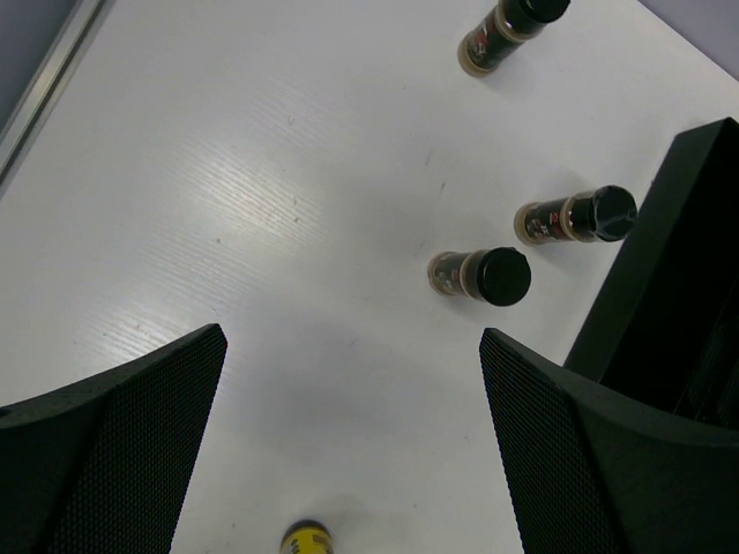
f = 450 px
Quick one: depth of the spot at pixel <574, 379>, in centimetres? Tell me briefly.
Relative to the camera, the spot at pixel <574, 379> sits at a depth of 9.9 centimetres.
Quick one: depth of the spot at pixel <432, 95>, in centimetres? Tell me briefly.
Relative to the camera, the spot at pixel <432, 95> sits at a depth of 39.2 centimetres.
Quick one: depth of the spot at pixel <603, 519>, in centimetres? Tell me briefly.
Relative to the camera, the spot at pixel <603, 519> sits at a depth of 7.1 centimetres.
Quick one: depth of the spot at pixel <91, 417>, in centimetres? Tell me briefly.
Relative to the camera, the spot at pixel <91, 417> sits at a depth of 8.1 centimetres.
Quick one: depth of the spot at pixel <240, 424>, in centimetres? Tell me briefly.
Relative to the camera, the spot at pixel <240, 424> sits at a depth of 37.2 centimetres.
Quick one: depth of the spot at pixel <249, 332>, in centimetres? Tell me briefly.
Relative to the camera, the spot at pixel <249, 332> sits at a depth of 37.0 centimetres.
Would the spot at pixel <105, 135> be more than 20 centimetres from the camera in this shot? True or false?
true
